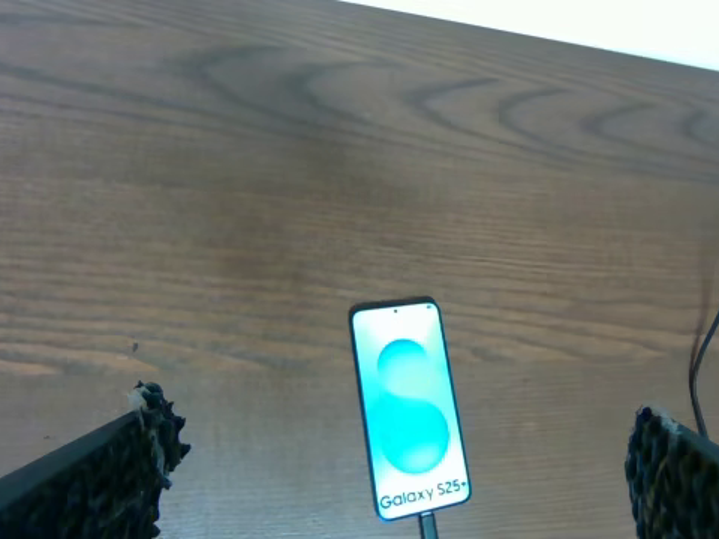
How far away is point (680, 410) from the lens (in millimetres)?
425

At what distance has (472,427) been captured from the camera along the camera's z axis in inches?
15.19

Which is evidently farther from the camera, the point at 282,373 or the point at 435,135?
the point at 435,135

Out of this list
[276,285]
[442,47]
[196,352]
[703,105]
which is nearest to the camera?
[196,352]

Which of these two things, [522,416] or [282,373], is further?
[522,416]

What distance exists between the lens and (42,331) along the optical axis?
0.35 m

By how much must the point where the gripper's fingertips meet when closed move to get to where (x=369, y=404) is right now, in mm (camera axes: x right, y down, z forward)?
(0, 69, 275)

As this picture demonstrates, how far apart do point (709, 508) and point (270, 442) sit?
322mm

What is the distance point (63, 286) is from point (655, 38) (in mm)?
632

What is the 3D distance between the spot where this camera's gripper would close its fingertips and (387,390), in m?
0.29

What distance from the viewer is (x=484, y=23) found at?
500 mm

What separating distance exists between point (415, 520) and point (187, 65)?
0.41m

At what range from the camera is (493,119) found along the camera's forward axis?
473mm

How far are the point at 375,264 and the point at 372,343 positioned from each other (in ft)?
0.22

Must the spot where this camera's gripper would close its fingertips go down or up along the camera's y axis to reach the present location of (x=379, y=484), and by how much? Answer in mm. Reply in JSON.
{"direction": "down", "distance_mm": 124}

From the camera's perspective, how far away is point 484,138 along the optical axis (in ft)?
1.52

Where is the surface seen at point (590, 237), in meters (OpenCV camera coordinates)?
(0.228, -0.032, 0.458)

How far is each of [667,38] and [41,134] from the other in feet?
2.06

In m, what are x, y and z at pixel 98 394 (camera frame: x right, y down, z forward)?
(-0.176, 0.085, 0.347)

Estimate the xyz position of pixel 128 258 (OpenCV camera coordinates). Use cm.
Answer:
(-16.9, -0.8, 37.4)

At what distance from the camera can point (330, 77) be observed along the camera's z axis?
44.9cm

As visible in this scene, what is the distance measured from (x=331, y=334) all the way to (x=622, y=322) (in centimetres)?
27.5

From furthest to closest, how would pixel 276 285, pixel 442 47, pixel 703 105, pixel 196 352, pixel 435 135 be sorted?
1. pixel 703 105
2. pixel 442 47
3. pixel 435 135
4. pixel 276 285
5. pixel 196 352

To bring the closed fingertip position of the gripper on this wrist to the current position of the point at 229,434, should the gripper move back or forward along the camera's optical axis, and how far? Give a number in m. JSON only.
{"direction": "forward", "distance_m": 0.259}

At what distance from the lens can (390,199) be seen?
427 mm

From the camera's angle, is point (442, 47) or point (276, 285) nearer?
point (276, 285)

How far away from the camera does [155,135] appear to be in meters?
0.40
